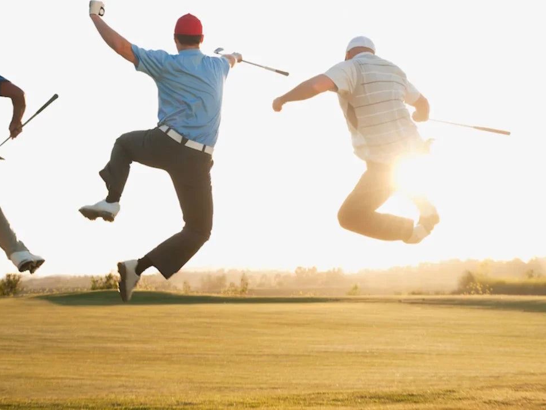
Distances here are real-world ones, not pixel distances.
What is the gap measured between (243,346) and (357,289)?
26460mm

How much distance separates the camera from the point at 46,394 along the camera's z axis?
1264cm

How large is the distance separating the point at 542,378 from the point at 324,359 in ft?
14.6

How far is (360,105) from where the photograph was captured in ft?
26.7

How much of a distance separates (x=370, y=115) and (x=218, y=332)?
13913mm

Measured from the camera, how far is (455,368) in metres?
16.5

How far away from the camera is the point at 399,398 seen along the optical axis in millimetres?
12365

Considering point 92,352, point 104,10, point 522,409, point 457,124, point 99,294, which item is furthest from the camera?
point 99,294

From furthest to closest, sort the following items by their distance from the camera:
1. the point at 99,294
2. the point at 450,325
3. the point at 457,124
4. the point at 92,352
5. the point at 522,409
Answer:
1. the point at 99,294
2. the point at 450,325
3. the point at 92,352
4. the point at 522,409
5. the point at 457,124

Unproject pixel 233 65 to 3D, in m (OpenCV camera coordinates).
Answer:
(-0.35, -1.24, 8.13)

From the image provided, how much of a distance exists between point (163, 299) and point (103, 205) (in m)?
25.8

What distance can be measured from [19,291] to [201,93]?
3095 cm

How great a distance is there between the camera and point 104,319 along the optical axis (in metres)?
24.3

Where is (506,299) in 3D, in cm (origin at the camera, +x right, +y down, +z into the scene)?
(832, 336, 3310)

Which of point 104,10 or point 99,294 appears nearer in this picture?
point 104,10

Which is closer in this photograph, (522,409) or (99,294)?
(522,409)

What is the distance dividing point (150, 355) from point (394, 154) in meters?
10.6

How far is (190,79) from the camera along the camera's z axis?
7.40 metres

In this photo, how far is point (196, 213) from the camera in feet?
24.9

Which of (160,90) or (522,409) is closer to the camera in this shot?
(160,90)

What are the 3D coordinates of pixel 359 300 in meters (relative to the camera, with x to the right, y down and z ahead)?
(3.21, 3.55, 34.28)

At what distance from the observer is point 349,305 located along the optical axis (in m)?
31.4

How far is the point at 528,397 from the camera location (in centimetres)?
1216
